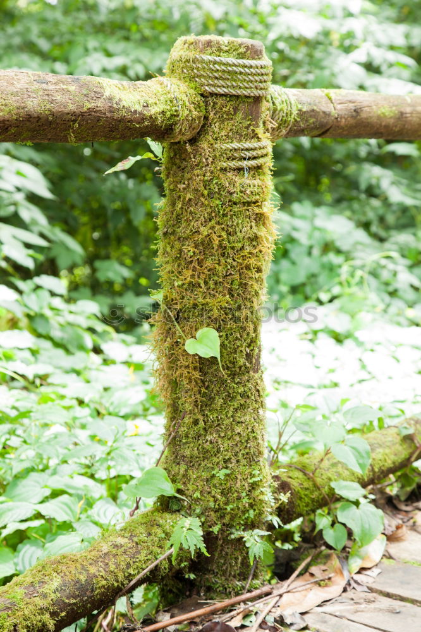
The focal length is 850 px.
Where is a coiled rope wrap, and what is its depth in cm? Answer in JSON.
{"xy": [229, 74], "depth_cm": 145.0}
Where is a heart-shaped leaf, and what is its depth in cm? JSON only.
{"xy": [151, 485], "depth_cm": 144.7}
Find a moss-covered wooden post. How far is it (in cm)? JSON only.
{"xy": [216, 298], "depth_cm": 149.1}
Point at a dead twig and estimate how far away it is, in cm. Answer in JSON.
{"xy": [275, 592], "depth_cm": 153.8}
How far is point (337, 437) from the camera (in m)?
1.60
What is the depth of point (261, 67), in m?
1.48
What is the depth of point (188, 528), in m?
1.43
